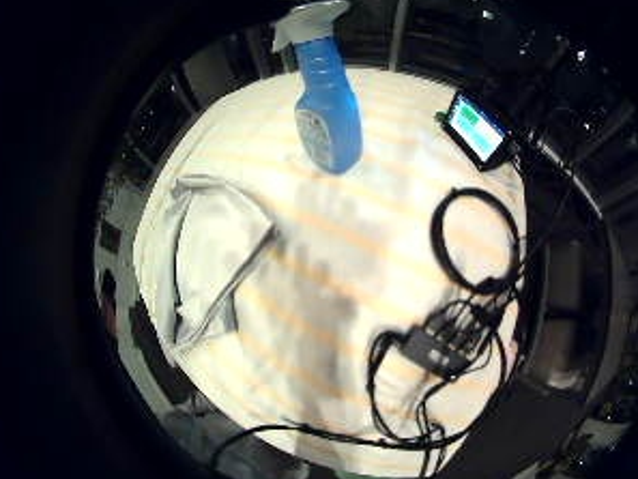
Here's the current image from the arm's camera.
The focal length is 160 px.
Prompt: If you measured straight from point 364,344 to point 409,157 with a ruler, what would you get? A rough figure will do. Reply in plain English.
Response: 0.28 meters

Prompt: the camera and point 218,185 less than 0.4 meters apart?
Response: yes

Prompt: Point 426,357 and point 409,157: which of them is farther from the lens? Reply in plain English.
Response: Point 409,157 is more distant.

Prompt: depth of point 364,344
A rough figure will do. Reply in plain English.
Response: About 0.17 meters from the camera.

